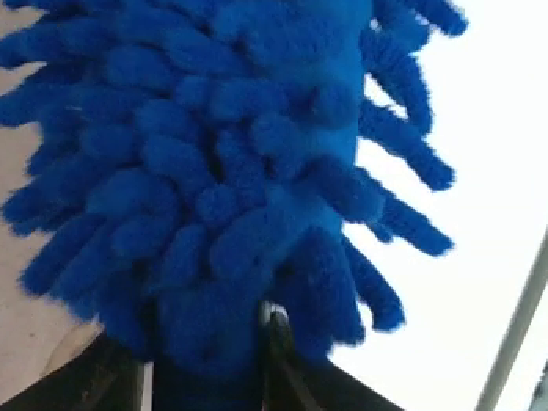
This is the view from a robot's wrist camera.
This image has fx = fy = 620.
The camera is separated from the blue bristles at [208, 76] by 12 cm.
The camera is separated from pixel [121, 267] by 12 cm.
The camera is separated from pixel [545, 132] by 20 cm.
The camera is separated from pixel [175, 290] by 12 cm.
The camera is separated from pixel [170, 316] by 12 cm.
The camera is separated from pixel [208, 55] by 11 cm.
